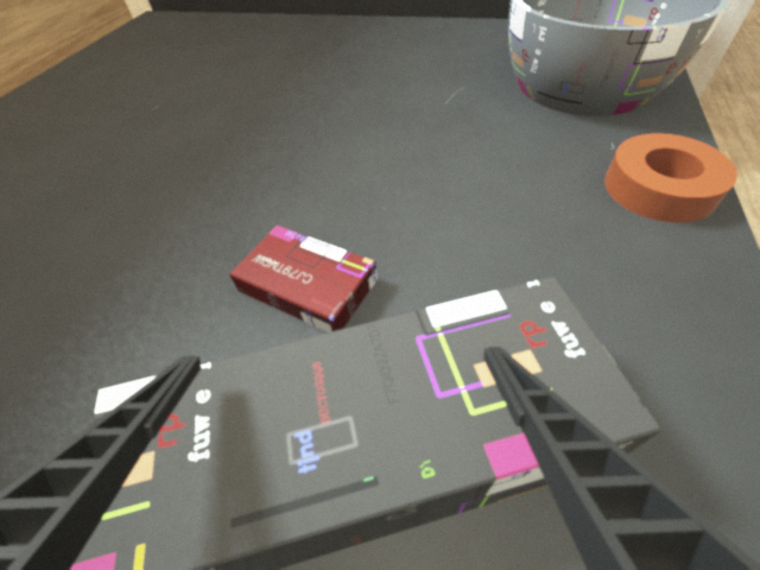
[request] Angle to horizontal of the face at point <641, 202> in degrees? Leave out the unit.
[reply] 90
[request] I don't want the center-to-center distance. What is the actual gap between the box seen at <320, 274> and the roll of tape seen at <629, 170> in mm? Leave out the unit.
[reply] 161
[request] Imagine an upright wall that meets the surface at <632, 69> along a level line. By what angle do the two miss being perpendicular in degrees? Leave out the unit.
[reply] 80
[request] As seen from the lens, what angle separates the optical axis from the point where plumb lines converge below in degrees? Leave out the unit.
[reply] 39
